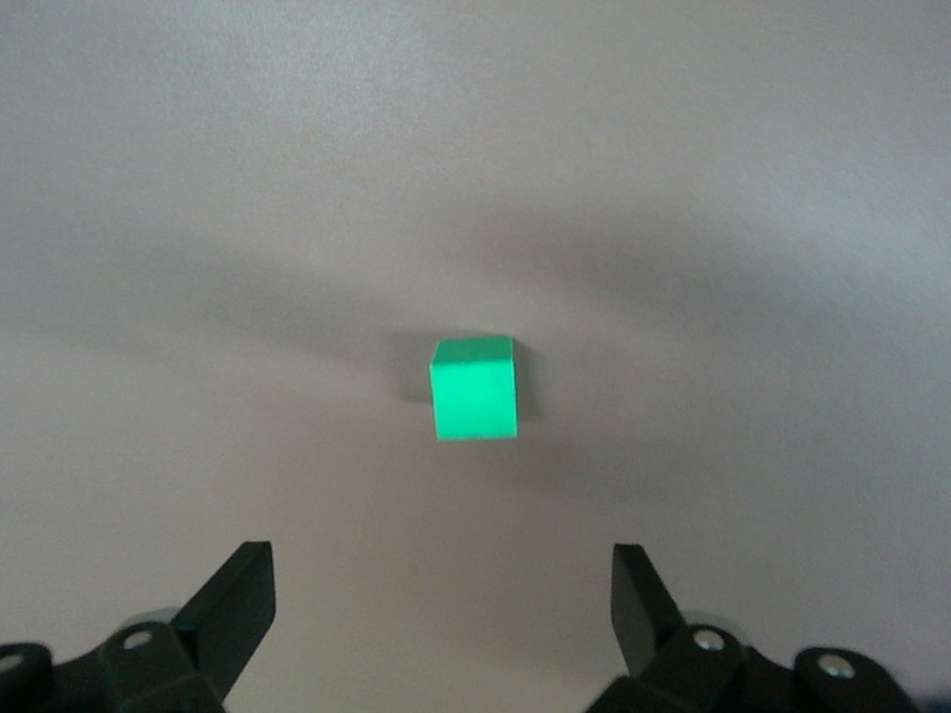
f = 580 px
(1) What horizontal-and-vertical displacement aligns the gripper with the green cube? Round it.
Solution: right: 1 centimetre; up: 5 centimetres
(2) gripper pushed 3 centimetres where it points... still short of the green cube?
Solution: yes
